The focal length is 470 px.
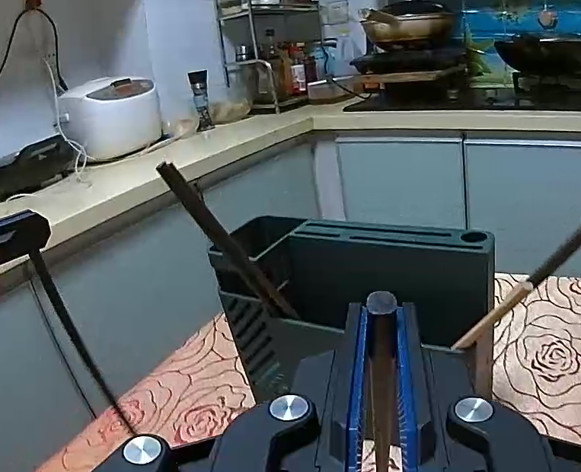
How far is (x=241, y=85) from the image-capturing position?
154.4 cm

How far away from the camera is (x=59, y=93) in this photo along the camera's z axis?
4.317 feet

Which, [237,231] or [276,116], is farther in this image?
[276,116]

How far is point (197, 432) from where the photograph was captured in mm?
403

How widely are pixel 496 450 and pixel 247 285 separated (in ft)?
1.017

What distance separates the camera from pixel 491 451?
5.9 cm

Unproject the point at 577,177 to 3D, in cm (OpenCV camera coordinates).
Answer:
(65.7, -13.2, 93.3)

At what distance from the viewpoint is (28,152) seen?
1.004 meters

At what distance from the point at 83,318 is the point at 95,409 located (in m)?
0.183

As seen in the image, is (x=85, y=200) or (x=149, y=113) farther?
(x=149, y=113)

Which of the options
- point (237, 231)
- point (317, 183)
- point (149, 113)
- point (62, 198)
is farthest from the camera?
point (317, 183)

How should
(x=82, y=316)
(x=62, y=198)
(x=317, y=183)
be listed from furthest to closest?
(x=317, y=183) → (x=62, y=198) → (x=82, y=316)

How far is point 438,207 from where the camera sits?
1.186m

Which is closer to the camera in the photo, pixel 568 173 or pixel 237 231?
pixel 237 231

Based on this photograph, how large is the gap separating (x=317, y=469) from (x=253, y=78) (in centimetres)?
154.1

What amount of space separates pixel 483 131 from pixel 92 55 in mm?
1234

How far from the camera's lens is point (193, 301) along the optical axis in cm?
102.7

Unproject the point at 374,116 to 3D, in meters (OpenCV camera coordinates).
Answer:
(0.214, -0.311, 1.186)

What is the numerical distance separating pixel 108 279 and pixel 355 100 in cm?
107.4

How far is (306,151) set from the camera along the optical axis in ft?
4.353

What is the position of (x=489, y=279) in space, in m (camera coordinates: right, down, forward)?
(0.130, 0.030, 0.291)

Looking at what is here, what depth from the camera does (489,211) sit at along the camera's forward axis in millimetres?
1106

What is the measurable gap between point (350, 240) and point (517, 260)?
37.08 inches
